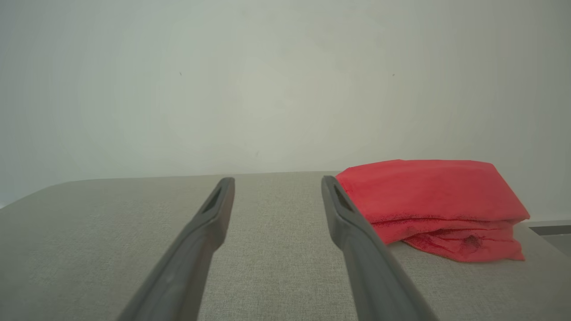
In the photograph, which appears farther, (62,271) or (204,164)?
(204,164)

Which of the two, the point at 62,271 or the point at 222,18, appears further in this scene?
the point at 222,18

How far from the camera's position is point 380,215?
0.257 meters

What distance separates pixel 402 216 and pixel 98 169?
0.908 meters

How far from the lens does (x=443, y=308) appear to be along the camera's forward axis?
201 millimetres

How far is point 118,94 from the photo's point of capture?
0.628 meters

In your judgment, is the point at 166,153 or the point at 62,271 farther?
the point at 166,153

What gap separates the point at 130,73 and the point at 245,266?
65.2cm

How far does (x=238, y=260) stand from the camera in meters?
0.263

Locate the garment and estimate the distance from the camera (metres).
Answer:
(435,205), 0.262 metres

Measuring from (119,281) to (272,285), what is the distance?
0.180 metres

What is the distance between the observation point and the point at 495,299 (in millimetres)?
203

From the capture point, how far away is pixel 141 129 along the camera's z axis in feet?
2.172

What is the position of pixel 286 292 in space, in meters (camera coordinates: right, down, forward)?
(0.002, 0.118, 0.224)

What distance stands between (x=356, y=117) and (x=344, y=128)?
0.042 metres

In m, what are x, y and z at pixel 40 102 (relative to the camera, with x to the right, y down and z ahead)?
(-0.777, -0.238, 0.660)

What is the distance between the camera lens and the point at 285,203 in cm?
36.5

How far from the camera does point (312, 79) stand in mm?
564
